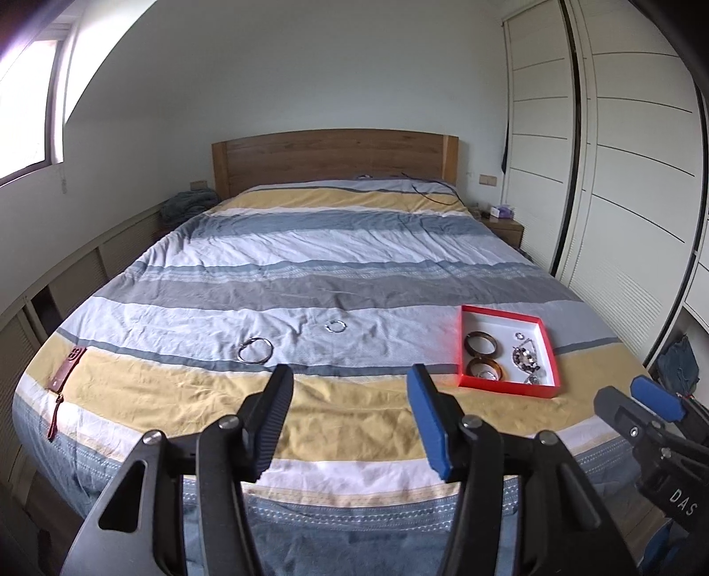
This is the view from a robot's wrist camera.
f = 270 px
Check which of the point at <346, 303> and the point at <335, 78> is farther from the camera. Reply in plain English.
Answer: The farther one is the point at <335, 78>.
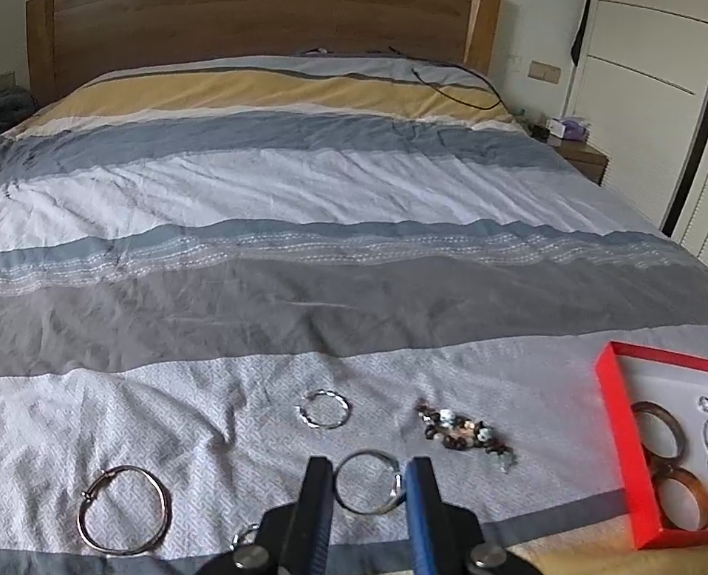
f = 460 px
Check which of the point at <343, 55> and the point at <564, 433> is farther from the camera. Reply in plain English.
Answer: The farther one is the point at <343, 55>.
